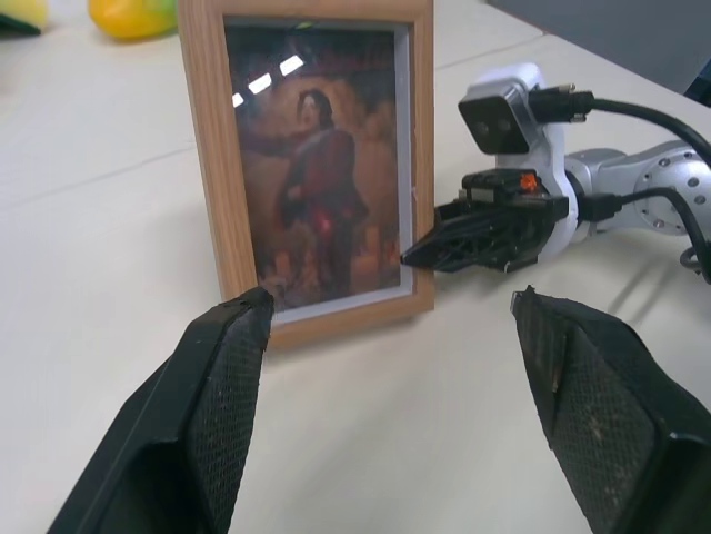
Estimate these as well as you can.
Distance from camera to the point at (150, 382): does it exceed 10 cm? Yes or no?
no
